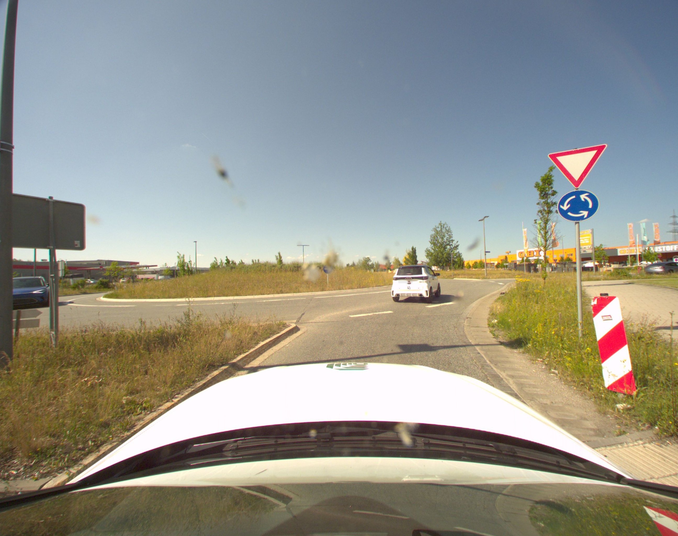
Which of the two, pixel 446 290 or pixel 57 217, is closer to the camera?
pixel 57 217

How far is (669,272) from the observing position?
23.3 meters

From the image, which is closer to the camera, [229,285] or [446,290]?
[446,290]

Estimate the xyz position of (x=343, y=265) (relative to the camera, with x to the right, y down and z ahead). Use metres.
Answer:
(0.00, -0.11, 25.79)

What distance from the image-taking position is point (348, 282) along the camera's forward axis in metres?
18.0

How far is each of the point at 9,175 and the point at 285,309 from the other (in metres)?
6.80

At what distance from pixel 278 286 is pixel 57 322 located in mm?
9734

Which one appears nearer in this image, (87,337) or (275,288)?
(87,337)

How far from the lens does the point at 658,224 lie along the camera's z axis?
5047 cm

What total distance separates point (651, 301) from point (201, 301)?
17.6 metres

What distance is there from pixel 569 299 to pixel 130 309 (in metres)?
16.2

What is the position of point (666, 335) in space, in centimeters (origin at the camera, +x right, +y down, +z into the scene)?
(597, 126, 469)

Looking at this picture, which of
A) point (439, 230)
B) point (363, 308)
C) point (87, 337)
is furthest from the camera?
point (439, 230)

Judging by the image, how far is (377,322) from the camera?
6540 mm

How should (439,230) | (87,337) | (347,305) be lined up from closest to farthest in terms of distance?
(87,337) → (347,305) → (439,230)

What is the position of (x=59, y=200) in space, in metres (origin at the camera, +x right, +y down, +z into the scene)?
(-5.32, -1.22, 4.74)

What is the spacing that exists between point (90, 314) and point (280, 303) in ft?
23.5

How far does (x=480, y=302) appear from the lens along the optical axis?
9.43 meters

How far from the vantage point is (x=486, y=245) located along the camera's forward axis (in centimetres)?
2934

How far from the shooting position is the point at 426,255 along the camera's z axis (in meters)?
54.7

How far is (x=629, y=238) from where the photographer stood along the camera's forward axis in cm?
5043

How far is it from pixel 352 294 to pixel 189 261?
2453 inches

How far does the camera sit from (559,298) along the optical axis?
318 inches
